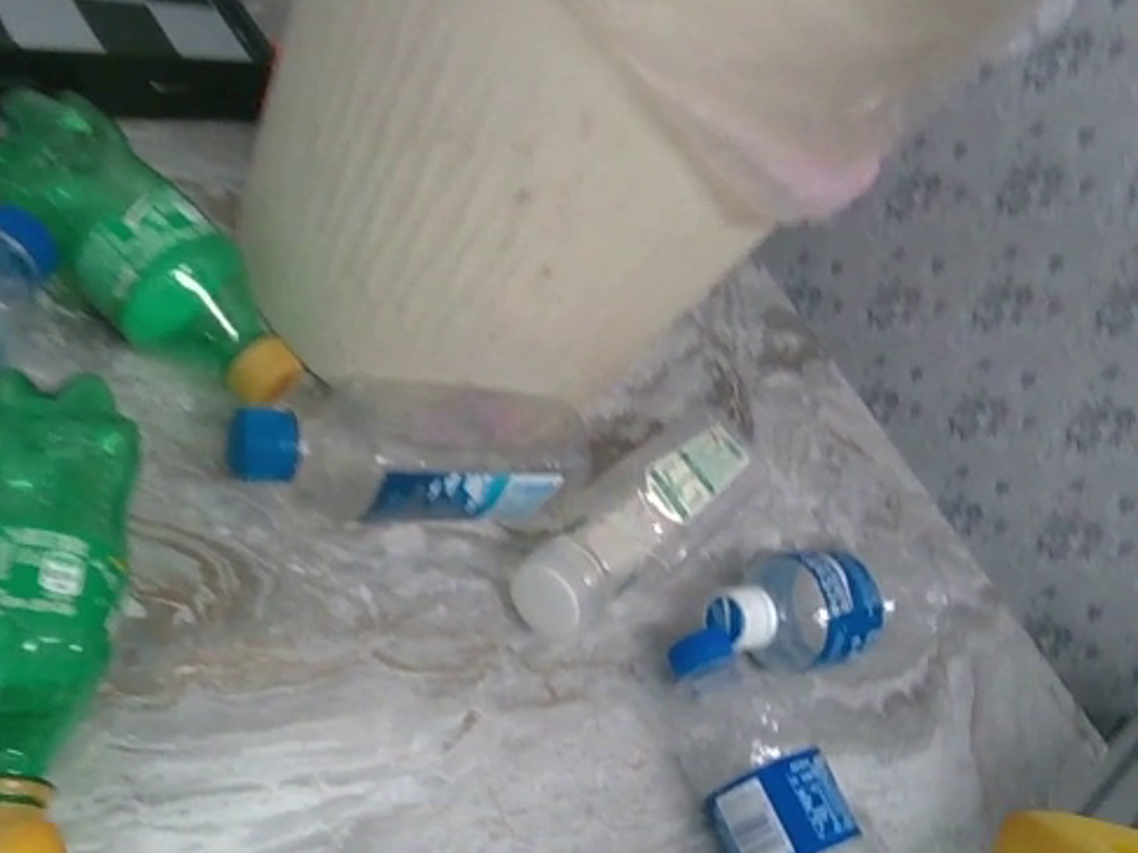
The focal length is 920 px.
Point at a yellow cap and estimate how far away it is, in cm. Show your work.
Location: (262, 372)
Endpoints: (238, 397), (288, 348)
Span in pixels = √((288 − 238)² + (397 − 348)²) = 70 px
Physical span ≈ 3.0 cm
Distance from the camera = focal length × physical span / span in pixels = 920 × 3.0 / 70 = 39.4 cm
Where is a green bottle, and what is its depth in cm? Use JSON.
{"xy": [29, 545], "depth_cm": 27.5}
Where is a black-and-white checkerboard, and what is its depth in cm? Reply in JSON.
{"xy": [143, 15], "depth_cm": 46.3}
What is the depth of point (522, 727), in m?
0.403
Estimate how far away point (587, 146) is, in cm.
31.8
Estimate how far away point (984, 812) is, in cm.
53.0
